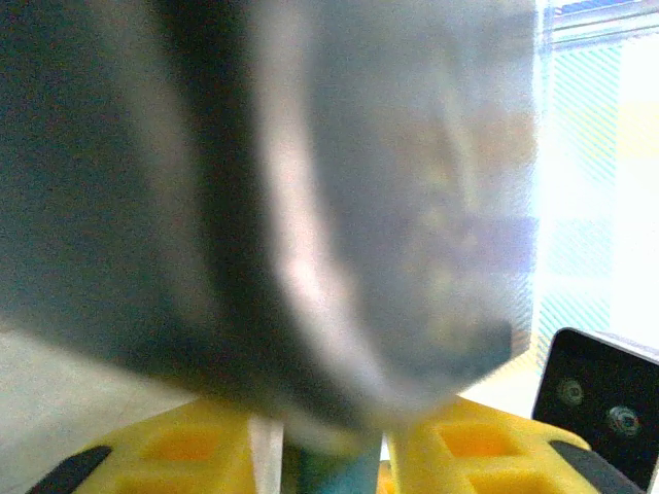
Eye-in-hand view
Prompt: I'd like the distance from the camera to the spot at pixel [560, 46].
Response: 63.1 cm, roughly.

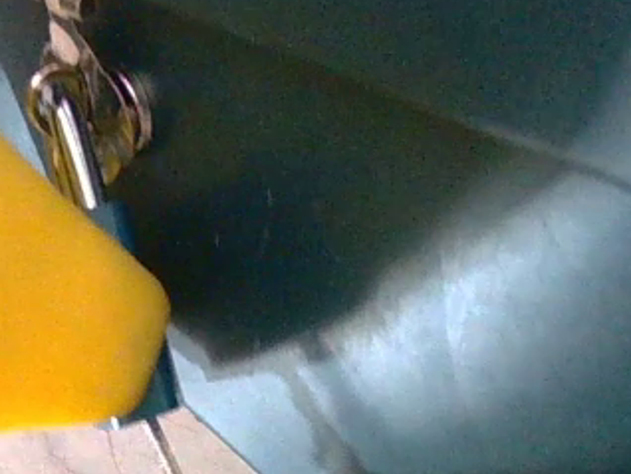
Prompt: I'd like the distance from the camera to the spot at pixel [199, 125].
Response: 8.6 cm, roughly.

